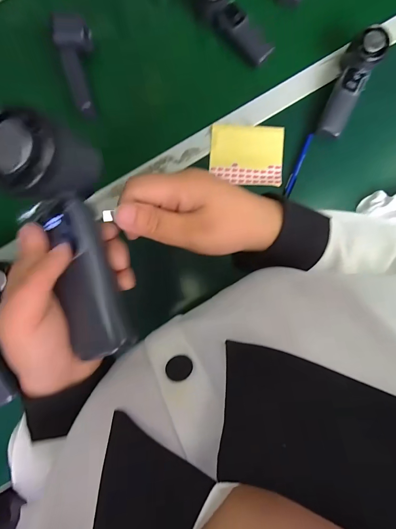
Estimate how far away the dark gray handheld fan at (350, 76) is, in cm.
46.1
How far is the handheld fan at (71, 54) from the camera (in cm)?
47.9
